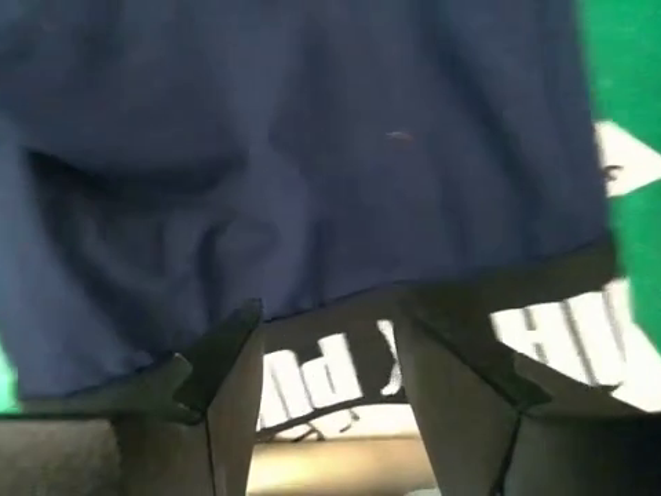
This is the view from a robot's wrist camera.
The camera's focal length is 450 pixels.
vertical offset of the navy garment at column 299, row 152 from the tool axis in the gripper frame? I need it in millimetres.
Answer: 35 up
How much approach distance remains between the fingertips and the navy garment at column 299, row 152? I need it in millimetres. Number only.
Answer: 44
